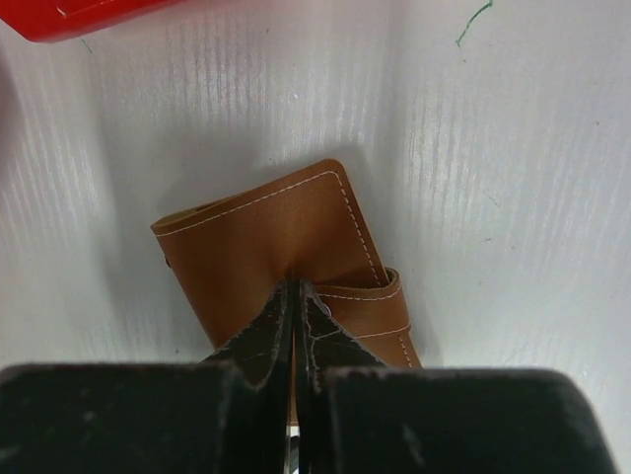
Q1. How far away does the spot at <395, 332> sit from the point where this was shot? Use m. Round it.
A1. 0.15 m

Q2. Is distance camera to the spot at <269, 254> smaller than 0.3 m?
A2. Yes

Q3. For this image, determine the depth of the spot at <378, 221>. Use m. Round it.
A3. 0.15 m

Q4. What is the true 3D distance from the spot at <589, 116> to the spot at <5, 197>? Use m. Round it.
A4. 0.21 m

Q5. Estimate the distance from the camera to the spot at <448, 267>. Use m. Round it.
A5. 0.16 m

